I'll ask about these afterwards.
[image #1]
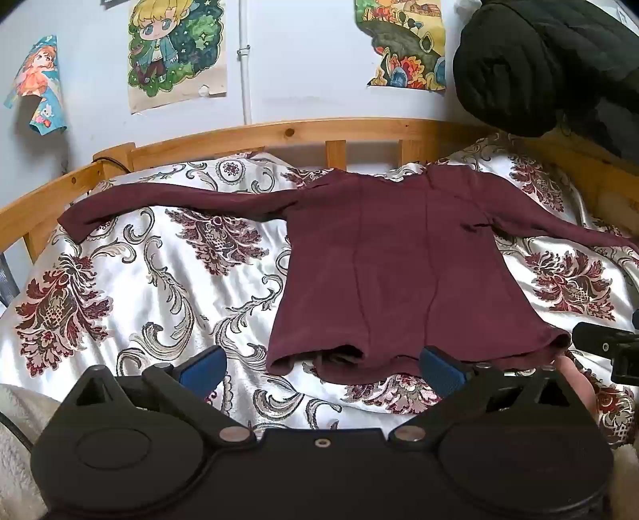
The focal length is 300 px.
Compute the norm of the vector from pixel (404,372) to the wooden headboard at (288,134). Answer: approximately 564 millimetres
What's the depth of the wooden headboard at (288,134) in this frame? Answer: approximately 622 millimetres
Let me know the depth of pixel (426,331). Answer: approximately 316 millimetres
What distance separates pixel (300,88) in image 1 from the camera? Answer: approximately 629 millimetres
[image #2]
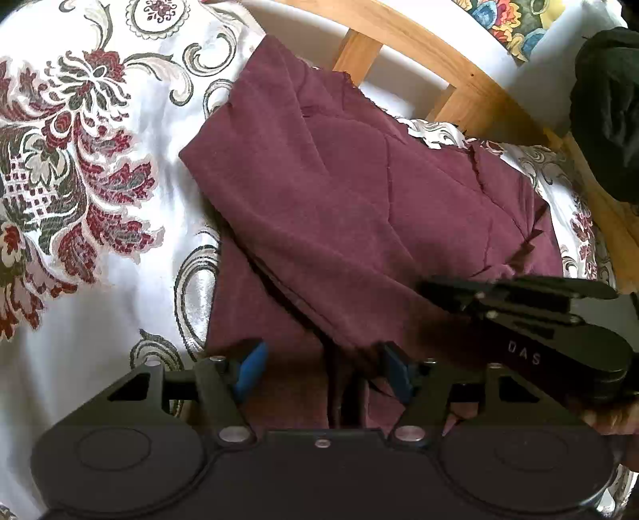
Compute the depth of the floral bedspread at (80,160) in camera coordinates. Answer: approximately 119 millimetres
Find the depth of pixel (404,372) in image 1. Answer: approximately 270 millimetres
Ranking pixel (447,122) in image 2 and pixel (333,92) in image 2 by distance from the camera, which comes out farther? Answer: pixel (447,122) in image 2
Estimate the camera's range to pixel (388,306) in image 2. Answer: approximately 167 millimetres
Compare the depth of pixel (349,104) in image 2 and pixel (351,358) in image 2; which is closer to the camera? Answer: pixel (351,358) in image 2
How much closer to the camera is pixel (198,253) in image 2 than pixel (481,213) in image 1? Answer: 337 millimetres
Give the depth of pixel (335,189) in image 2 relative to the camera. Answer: approximately 197 millimetres
